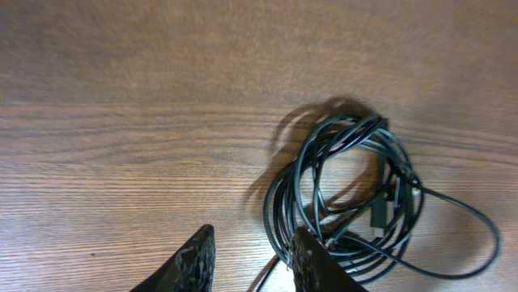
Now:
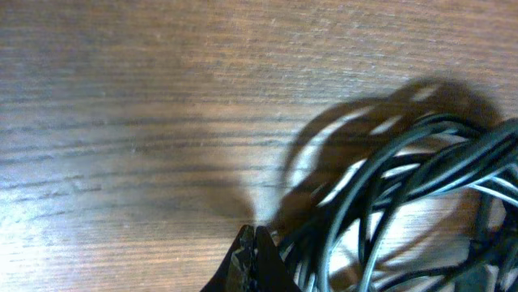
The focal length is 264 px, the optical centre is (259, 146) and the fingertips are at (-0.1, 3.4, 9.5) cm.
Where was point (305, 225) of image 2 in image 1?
[286, 170]
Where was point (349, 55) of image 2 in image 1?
[301, 86]
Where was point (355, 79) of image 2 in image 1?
[305, 97]
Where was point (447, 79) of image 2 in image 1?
[347, 98]
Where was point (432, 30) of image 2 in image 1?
[337, 76]
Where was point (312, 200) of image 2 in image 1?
[289, 157]
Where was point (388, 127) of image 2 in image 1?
[323, 120]
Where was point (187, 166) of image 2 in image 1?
[229, 135]
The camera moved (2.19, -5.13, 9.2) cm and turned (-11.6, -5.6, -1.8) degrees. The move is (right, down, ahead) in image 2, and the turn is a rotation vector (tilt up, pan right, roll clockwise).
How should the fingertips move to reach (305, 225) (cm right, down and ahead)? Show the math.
Match in image 1: (286, 170)
Lens distortion: small
Corrected for the turn = (286, 170) rotated by (11.6, 5.6, 1.8) degrees = (313, 118)
Disparity in y = 118 - 225 = -107 px
Pixels from centre = 118 - 146 = -28 px
Depth = (focal length * move down - pixels from centre * move ahead) / disparity = (264 * (-5.13) - (-28) * 9.2) / (-107) = (-1354.32 - (-257.6)) / (-107) = -1096.72 / (-107) = 10.2 cm
Right of the camera = (x - centre x) * depth / focal length = (305 - 259) * 10.2 / 264 = 1.8 cm
Down from the camera = (y - centre y) * depth / focal length = (225 - 146) * 10.2 / 264 = 3.1 cm
From the fingertips = (right, down, depth) - fingertips = (1.8, 3.1, 10.2) - (-0.1, 3.4, 9.5) = (1.9, -0.3, 0.7) cm
Would closing now pinch that exact spot? maybe
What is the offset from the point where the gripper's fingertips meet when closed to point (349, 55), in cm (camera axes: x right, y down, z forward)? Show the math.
Match in image 1: (301, 86)
Lens distortion: small
Corrected for the turn = (301, 86) rotated by (11.6, 5.6, 1.8) degrees = (335, 26)
Disparity in y = 26 - 55 = -29 px
Pixels from centre = 26 - 146 = -120 px
Depth = (focal length * move down - pixels from centre * move ahead) / disparity = (264 * (-5.13) - (-120) * 9.2) / (-29) = (-1354.32 - (-1104)) / (-29) = -250.32 / (-29) = 8.6 cm
Right of the camera = (x - centre x) * depth / focal length = (349 - 259) * 8.6 / 264 = 2.9 cm
Down from the camera = (y - centre y) * depth / focal length = (55 - 146) * 8.6 / 264 = -3.0 cm
From the fingertips = (right, down, depth) - fingertips = (2.9, -3.0, 8.6) - (-0.1, 3.4, 9.5) = (3.0, -6.4, -0.9) cm
Would closing now pinch that exact spot? no
